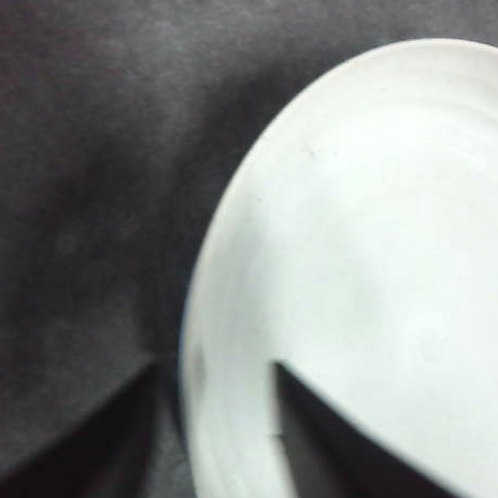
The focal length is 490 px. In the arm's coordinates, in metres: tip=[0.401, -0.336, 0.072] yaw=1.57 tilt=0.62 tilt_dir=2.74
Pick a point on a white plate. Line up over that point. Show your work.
White plate: pixel (378, 252)
Where the gripper would land: (199, 374)
Offset right in the image ≈ 0.071 m
Offset up in the image ≈ 0.043 m
Image right, in the arm's axes = (cos(yaw), sin(yaw)) = (cos(1.57), sin(1.57)) = (0.001, 1.000)
Image up, in the arm's axes = (-sin(yaw), cos(yaw)) = (-1.000, 0.001)
Move = offset right × image right + offset up × image up = 0.071 × (0.001, 1.000) + 0.043 × (-1.000, 0.001) = (-0.043, 0.071) m
Target = tip + move = (0.401, -0.336) + (-0.043, 0.071) = (0.358, -0.265) m
Distance to move = √((-0.043)² + 0.071²) = 0.083 m
Lined up before the move (within 0.02 m)? 0.083 ≥ 0.02, so no
